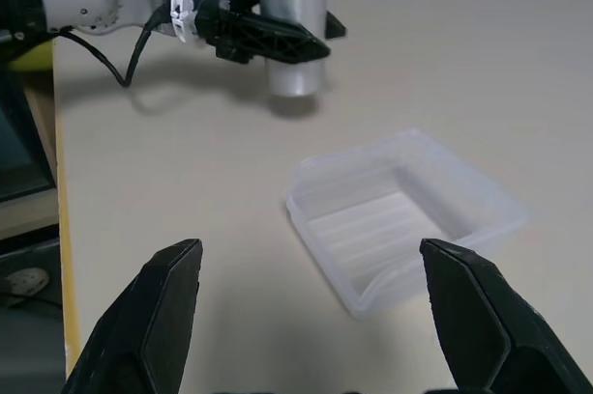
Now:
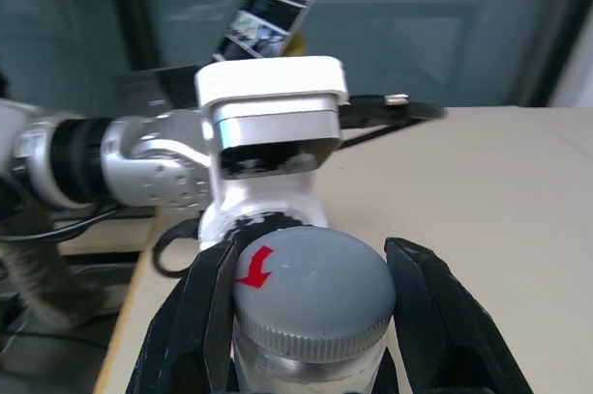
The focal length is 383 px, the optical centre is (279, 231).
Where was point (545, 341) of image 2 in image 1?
[431, 106]
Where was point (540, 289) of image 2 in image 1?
[419, 81]
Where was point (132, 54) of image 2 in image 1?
out of view
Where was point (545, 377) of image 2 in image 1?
[436, 123]
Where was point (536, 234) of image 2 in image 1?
[406, 53]
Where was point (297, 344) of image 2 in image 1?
out of view
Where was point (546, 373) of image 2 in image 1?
[436, 121]
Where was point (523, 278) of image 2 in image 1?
[405, 78]
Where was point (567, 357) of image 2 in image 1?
[448, 110]
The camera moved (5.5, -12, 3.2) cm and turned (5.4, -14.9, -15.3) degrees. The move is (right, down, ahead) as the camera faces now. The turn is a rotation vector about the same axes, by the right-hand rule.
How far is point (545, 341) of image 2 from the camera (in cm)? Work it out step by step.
Same point in image 1: (431, 106)
Lens distortion: small
With the camera's turn undone = (431, 106) rotated by (-5.4, 14.9, 15.3) degrees = (585, 192)
Shift in y = 192 − 341 = -149 px
Pixels from centre = 192 − 231 = -39 px
Depth = (focal length × move down − pixels from centre × move ahead) ÷ shift = (383 × (-12) − (-39) × 3.2) ÷ (-149) = (-4596 − (-124.8)) ÷ (-149) = -4471.2 ÷ (-149) = 30.0 cm
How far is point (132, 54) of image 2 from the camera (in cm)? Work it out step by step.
Same point in image 1: out of view, so can't triangulate
Depth ≈ 89.8 cm
